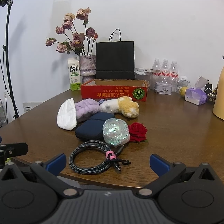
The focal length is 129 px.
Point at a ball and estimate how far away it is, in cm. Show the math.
Position in the image: (116, 132)
Opposite edges: (113, 118), (118, 146)
Span in pixels = sqrt((118 - 113)^2 + (146 - 118)^2) = 28 px
True span: about 5.9 cm
Distance = focal length * true span / span in pixels = 129 * 5.9 / 28 = 27.2 cm
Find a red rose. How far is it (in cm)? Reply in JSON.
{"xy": [137, 132], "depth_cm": 30.1}
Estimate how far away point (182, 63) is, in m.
0.709
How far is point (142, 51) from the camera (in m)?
0.756
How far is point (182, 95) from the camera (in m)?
0.655
